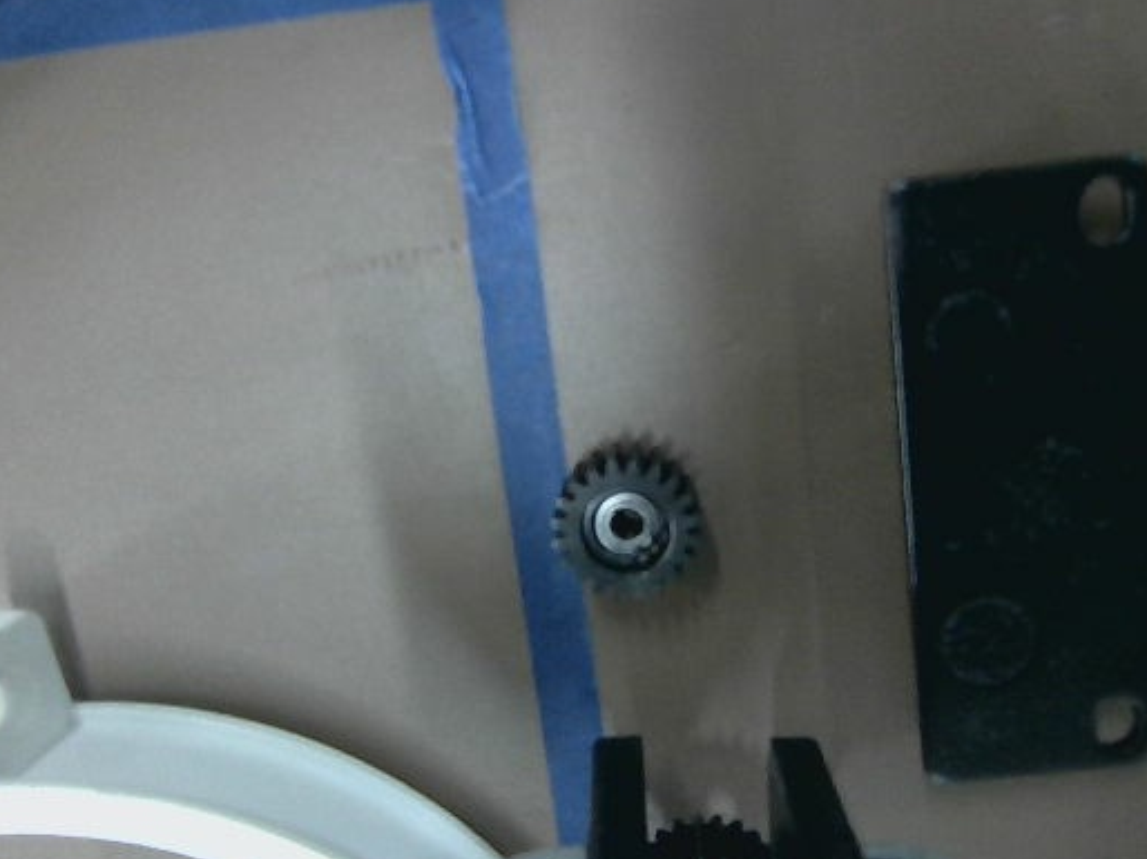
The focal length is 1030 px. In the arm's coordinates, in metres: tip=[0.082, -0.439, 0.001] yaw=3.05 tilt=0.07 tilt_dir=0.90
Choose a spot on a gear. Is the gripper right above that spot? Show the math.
Gear: at (625, 512)
Spot straight below the gripper: (704, 803)
Offset right in the image ≈ -0.011 m
Offset up in the image ≈ 0.046 m
Image right, in the arm's axes = (cos(yaw), sin(yaw)) = (cos(3.05), sin(3.05)) = (-0.996, 0.091)
Image up, in the arm's axes = (-sin(yaw), cos(yaw)) = (-0.091, -0.996)
Move = offset right · image right + offset up · image up = -0.011 · (-0.996, 0.091) + 0.046 · (-0.091, -0.996) = (0.007, -0.047) m
New position = tip + move = (0.082, -0.439) + (0.007, -0.047) = (0.089, -0.486) m
Length of the move = √(0.007² + (-0.047)²) = 0.048 m
Lined up (within 0.02 m)? 0.048 ≥ 0.02, so no
